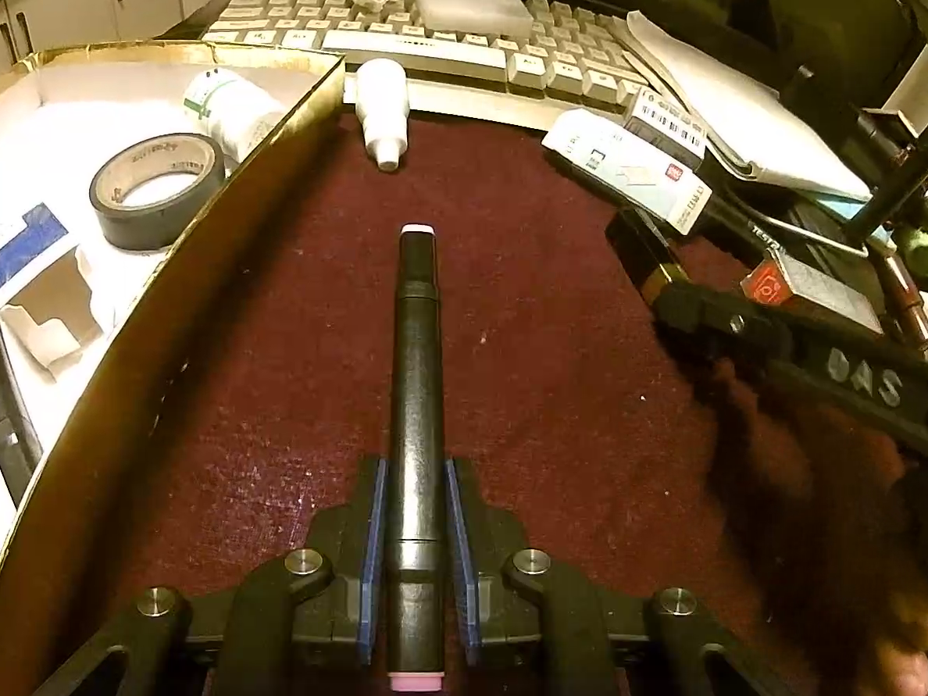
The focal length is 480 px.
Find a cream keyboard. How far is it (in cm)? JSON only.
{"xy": [418, 33], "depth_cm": 23.5}
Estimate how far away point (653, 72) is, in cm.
24.7
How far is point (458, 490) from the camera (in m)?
0.103
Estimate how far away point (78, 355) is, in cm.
13.0
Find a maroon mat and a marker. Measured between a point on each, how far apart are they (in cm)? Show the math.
Maroon mat: at (574, 347), depth ≈ 16.4 cm
Marker: at (415, 379), depth ≈ 13.3 cm
Difference in the image plane ≈ 5.7 cm
Depth difference = 16.4 - 13.3 = 3.1 cm
Straight-line distance = √(difference in the image plane² + depth difference²) = √(5.7² + 3.1²) = 6.5 cm
